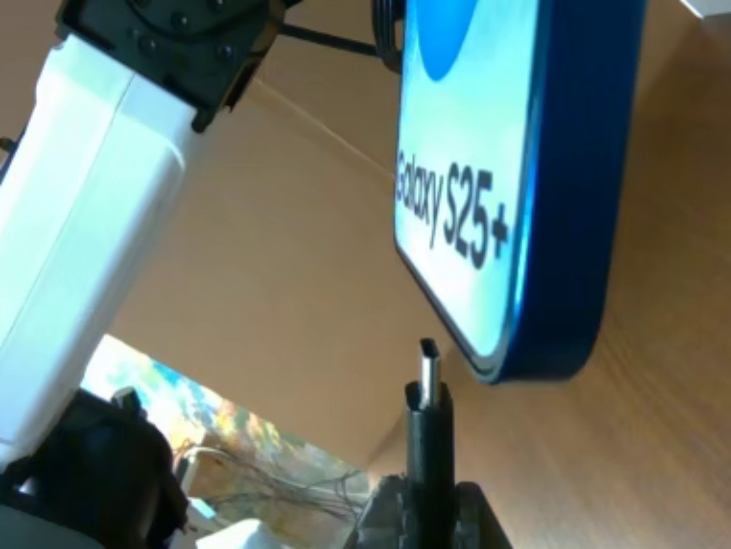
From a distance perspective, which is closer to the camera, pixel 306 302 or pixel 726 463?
pixel 726 463

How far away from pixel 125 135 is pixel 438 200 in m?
0.206

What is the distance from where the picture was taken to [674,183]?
24.84 inches

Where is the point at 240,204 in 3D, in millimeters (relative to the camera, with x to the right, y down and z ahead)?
(-156, -90, 825)

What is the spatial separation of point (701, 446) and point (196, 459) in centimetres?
222.3

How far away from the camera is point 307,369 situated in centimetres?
88.7

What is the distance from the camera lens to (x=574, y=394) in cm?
58.8

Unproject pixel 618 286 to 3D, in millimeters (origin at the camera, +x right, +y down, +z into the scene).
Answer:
(263, 13, 619)

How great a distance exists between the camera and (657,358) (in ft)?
1.683

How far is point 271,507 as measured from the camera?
2458 mm

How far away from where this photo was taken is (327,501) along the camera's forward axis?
8.306 feet

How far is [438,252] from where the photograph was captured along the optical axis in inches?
2.70

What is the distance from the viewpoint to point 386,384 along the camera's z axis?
897 millimetres

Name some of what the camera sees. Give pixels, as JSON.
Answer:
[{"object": "connector", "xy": [430, 409]}]

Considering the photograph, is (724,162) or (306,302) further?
(306,302)

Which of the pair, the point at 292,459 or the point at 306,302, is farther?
the point at 292,459

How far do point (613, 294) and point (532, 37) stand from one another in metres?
0.631

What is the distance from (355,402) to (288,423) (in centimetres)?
10.0
